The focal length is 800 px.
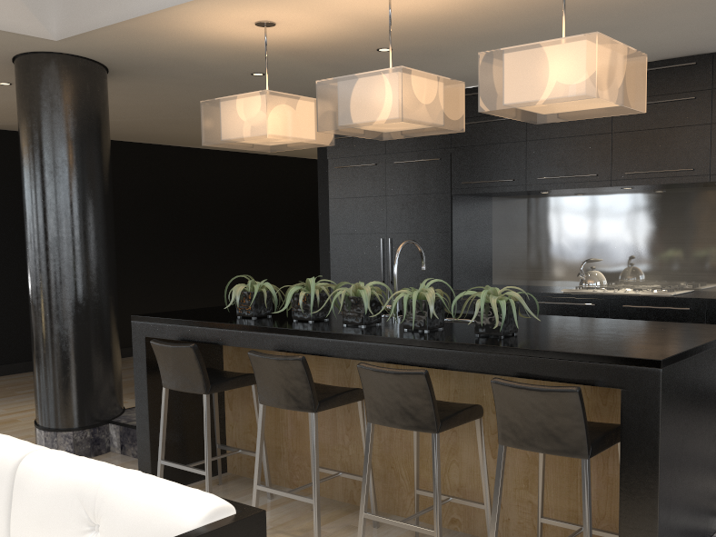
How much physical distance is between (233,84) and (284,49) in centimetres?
134

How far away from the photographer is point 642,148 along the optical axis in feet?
19.3

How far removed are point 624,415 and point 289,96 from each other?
102 inches

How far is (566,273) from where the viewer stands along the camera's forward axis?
703 cm

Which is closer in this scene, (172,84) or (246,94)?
(246,94)

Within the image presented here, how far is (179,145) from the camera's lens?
1094cm

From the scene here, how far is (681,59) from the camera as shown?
18.6ft

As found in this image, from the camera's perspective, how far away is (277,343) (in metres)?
3.97

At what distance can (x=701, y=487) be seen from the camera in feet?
10.4

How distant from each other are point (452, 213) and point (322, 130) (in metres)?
3.04

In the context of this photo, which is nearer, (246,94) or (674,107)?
(246,94)

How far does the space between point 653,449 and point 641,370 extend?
0.93ft

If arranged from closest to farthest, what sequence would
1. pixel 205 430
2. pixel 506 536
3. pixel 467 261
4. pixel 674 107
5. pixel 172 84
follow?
pixel 506 536 → pixel 205 430 → pixel 674 107 → pixel 172 84 → pixel 467 261

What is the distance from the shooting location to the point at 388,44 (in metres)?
5.28

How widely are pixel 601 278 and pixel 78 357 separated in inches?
156

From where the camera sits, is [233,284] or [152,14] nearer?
[152,14]

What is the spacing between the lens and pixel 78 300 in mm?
5526

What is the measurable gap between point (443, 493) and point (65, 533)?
6.91ft

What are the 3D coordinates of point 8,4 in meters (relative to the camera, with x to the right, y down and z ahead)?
(-2.05, -1.54, 4.88)

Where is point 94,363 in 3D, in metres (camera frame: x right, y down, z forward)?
(-1.84, 0.67, 5.61)

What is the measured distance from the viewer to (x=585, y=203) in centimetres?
690

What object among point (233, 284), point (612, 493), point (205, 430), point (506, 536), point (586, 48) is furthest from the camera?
point (233, 284)

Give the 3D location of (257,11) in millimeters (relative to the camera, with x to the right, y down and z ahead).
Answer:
(-544, -1394, 4480)
